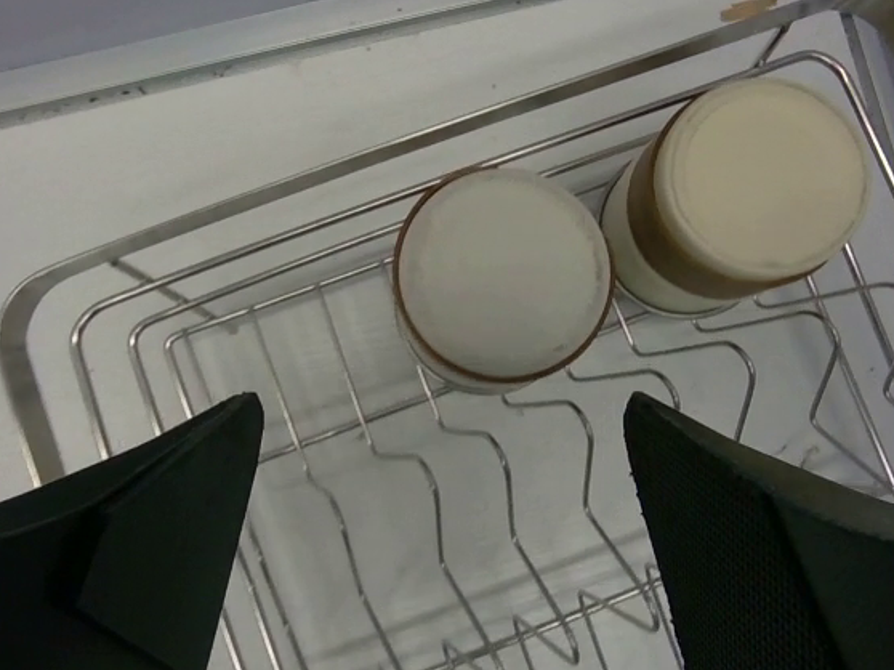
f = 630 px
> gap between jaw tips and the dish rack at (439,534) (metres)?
Estimated at 0.166 meters.
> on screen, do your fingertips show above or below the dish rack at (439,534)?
The fingertips appear above the dish rack at (439,534) in the shot.
